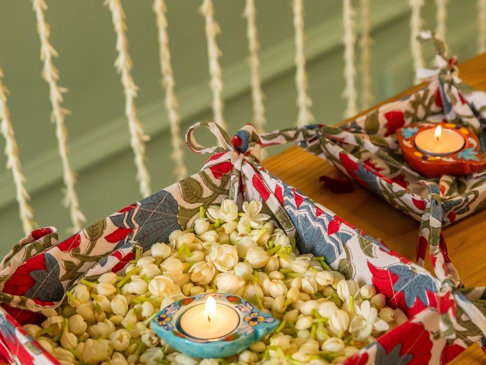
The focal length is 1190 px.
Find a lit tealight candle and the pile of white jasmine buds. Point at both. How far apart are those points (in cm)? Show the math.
Lit tealight candle: pixel (209, 320), depth: about 77.7 cm
Pile of white jasmine buds: pixel (230, 270), depth: about 84.5 cm
Gap in the image plane: about 3.4 cm
Depth gap = 84.5 - 77.7 = 6.8 cm
Straight-line distance = sqrt(gap in the image plane^2 + depth gap^2) = sqrt(3.4^2 + 6.8^2) = 7.6 cm
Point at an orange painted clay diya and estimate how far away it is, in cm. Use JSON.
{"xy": [441, 150], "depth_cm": 96.5}
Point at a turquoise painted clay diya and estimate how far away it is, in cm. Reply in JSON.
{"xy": [212, 324], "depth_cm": 78.0}
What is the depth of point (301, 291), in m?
0.824
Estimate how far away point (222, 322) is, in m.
0.782
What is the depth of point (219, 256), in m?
0.843
